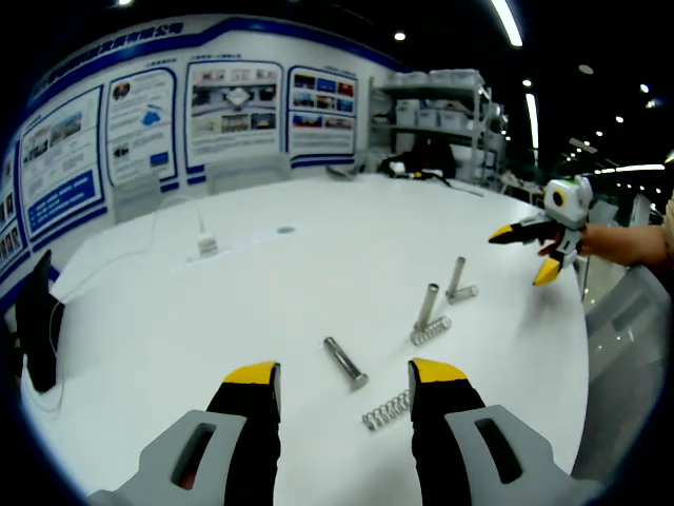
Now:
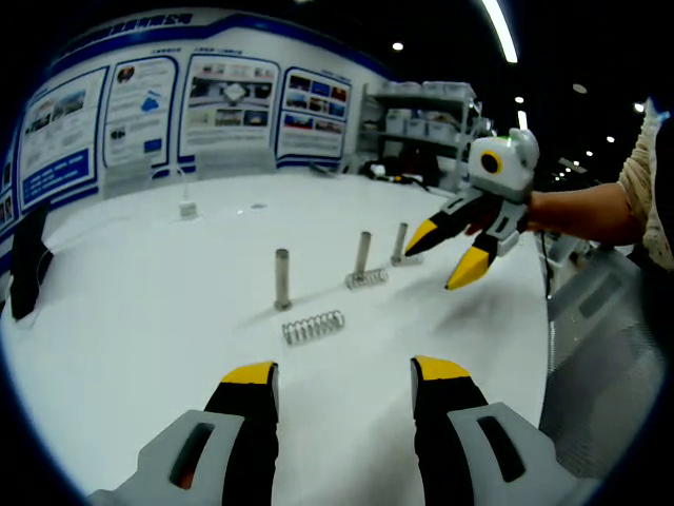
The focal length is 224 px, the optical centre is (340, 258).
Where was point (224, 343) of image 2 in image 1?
[297, 437]
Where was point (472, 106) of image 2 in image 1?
[481, 93]
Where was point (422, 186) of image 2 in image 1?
[442, 180]
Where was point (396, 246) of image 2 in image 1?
[452, 281]
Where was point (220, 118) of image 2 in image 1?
[226, 125]
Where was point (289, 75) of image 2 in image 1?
[292, 74]
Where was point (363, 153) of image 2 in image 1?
[377, 148]
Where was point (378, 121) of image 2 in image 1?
[388, 114]
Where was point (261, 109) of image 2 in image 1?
[268, 111]
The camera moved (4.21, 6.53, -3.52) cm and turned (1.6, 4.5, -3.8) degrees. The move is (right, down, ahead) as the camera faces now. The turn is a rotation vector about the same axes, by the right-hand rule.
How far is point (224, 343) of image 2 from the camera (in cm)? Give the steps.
Same point in image 1: (297, 437)
Lens distortion: too large to triangulate
Depth by eye ≈ 15.3 cm
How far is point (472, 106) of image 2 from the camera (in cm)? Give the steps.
Same point in image 1: (481, 93)
Lens distortion: too large to triangulate
Depth by eye ≈ 178.1 cm
